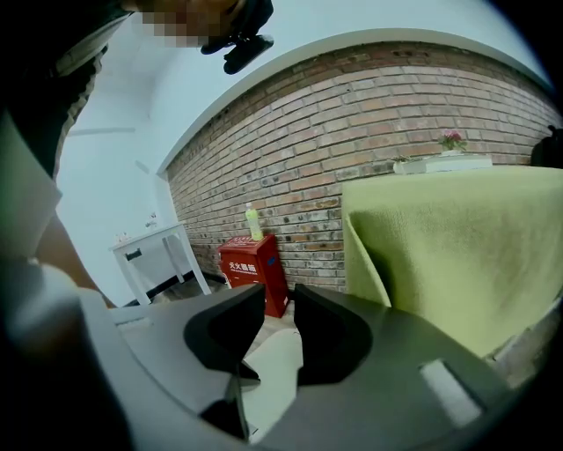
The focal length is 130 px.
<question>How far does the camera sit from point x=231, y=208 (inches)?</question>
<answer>36.3</answer>
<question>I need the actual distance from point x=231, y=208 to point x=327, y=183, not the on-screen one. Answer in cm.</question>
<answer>66.9</answer>
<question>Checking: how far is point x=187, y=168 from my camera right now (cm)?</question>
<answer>106.9</answer>
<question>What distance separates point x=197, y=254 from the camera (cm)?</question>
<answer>139.9</answer>
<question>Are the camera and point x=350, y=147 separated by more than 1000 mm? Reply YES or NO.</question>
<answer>NO</answer>
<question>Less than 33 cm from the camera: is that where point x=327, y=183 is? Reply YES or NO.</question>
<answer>NO</answer>
